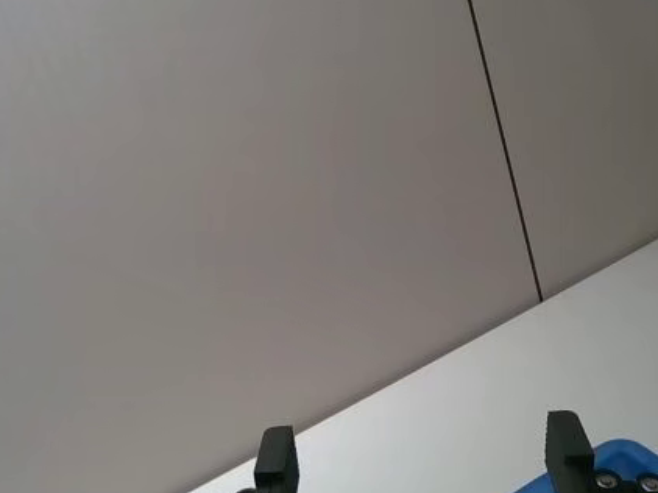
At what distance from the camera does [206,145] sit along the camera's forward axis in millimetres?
490

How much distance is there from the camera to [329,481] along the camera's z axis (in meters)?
0.48

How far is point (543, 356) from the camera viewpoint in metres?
0.54

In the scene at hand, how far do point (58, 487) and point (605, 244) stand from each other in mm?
575

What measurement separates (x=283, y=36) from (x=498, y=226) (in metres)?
0.28

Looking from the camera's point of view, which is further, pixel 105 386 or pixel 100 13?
pixel 105 386

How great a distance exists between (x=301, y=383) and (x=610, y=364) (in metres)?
0.27

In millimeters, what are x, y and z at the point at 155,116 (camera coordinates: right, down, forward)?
(-130, -98, 474)

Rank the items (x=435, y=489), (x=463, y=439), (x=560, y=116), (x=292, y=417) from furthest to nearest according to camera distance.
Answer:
(x=560, y=116) > (x=292, y=417) > (x=463, y=439) > (x=435, y=489)

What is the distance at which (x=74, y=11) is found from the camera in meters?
0.44

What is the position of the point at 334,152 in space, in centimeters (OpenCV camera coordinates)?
(0.5, -8.1, 52.9)

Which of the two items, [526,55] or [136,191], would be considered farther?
[526,55]

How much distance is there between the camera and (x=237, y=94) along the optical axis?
49.3 cm

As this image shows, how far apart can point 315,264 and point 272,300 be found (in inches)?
1.90

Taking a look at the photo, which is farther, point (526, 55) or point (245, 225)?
point (526, 55)

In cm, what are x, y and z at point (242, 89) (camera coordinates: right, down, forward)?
(-6.8, -12.5, 49.4)

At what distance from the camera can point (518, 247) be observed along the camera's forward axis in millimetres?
619

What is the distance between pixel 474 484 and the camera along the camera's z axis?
0.42 metres

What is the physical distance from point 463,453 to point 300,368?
162mm

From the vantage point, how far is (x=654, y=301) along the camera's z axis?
569mm

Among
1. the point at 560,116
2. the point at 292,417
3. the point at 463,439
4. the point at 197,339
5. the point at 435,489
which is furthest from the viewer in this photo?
the point at 560,116

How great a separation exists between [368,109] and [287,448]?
408 mm

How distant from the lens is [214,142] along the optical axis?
1.615 feet
